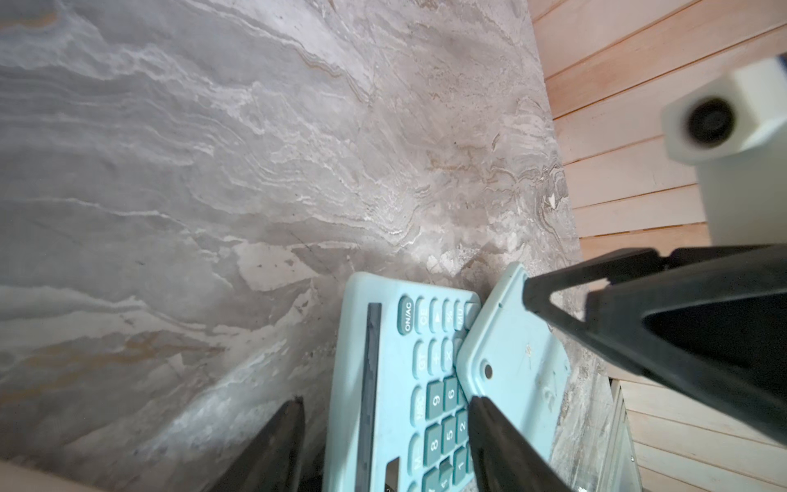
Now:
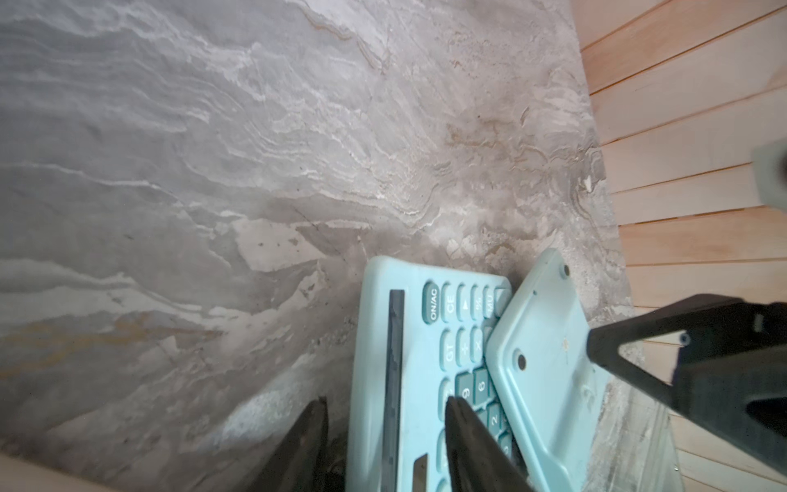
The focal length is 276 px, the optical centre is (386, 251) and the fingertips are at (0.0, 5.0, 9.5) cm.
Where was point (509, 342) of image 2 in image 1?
[477, 352]
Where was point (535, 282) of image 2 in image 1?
[501, 295]
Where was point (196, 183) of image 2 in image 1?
[201, 211]
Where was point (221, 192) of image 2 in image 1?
[225, 218]
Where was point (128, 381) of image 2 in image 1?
[139, 397]
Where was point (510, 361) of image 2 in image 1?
[478, 370]
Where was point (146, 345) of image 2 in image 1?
[155, 362]
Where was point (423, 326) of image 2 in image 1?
[398, 337]
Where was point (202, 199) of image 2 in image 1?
[207, 225]
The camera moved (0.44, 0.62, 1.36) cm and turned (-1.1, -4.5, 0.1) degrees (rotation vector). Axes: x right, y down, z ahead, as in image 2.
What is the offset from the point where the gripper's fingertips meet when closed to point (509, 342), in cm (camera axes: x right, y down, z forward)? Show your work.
Same point in image 1: (477, 352)
Lens distortion: small
With the camera's turn undone = (477, 352) rotated by (1.1, 4.5, -0.1) degrees = (501, 349)
Shift in x = 501 - 509 = -8 px, too small to triangulate
Depth by eye ≈ 14.2 cm
Right of the camera ≈ 6.3 cm
Down from the camera ≈ 4.4 cm
Offset = (right, down, depth) - fingertips = (6.3, 4.4, 14.2) - (0.0, 5.0, 9.5) = (6.3, -0.6, 4.7) cm
Would closing now pinch that exact spot? no
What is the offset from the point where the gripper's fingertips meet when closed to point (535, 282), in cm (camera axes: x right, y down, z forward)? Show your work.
Same point in image 1: (501, 295)
Lens distortion: small
With the camera's turn undone = (501, 295) rotated by (1.1, 4.5, -0.1) degrees = (527, 291)
Shift in y = 291 - 282 = 9 px, too small to triangulate
Depth by eye ≈ 17.0 cm
Right of the camera = (x - centre x) * depth / focal length = (535 - 386) * 17.0 / 276 = 9.2 cm
Down from the camera = (y - centre y) * depth / focal length = (282 - 251) * 17.0 / 276 = 1.9 cm
Offset = (right, down, depth) - fingertips = (9.2, 1.9, 17.0) - (0.0, 5.0, 9.5) = (9.2, -3.1, 7.5) cm
Would closing now pinch that exact spot? no
